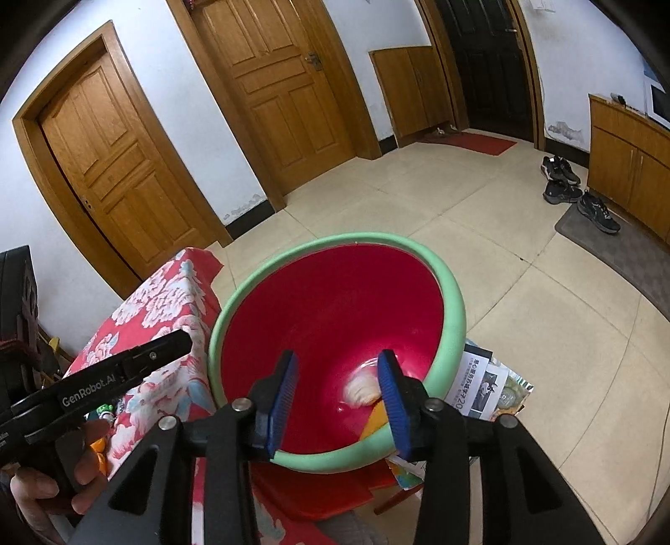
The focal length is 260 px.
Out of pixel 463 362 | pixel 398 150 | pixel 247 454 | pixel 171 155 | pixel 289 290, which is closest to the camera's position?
pixel 247 454

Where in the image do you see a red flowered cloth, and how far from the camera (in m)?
(167, 293), 0.317 m

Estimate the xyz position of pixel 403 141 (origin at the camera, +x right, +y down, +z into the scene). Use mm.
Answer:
(567, -1263, 1855)

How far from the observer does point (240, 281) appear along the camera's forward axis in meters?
1.32

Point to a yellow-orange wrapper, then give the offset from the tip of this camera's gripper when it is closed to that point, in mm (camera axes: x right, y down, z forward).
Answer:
[377, 417], offset (60, 150, 218)

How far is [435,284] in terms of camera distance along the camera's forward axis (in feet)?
0.67

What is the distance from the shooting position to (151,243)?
1.59m

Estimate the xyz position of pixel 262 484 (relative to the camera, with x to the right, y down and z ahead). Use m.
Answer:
(-0.062, 0.163, 0.166)

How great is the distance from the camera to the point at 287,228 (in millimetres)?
1521

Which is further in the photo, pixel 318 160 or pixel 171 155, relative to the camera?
pixel 318 160

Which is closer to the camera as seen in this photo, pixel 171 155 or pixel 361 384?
pixel 361 384

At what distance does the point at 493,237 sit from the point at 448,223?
228 millimetres

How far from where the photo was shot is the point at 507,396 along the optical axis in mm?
308

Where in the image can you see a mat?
[619, 260]

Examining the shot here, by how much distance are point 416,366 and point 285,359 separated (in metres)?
0.32

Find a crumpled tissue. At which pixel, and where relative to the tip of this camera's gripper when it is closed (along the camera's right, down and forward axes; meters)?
(359, 390), offset (0.036, 0.117, 0.250)

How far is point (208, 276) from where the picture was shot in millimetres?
436

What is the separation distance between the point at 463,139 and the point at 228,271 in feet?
6.77

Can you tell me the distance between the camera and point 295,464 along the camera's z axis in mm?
146

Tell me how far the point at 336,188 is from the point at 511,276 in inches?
50.69

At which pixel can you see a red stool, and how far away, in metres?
[318, 491], 0.202 metres

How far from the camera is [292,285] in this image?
1.050 feet
